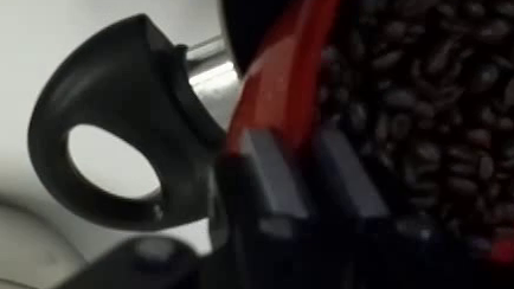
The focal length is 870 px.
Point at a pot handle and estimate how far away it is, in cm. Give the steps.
Location: (117, 89)
Endpoints: (37, 176), (198, 102)
Span in pixels = sqrt((198 - 37)**2 + (176 - 102)**2) = 177 px
Actual span ~ 5.5 cm
Distance = focal length * actual span / span in pixels = 870 * 5.5 / 177 = 27.0 cm
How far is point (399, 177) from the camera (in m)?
0.20
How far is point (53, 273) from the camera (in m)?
0.42
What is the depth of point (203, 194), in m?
0.27
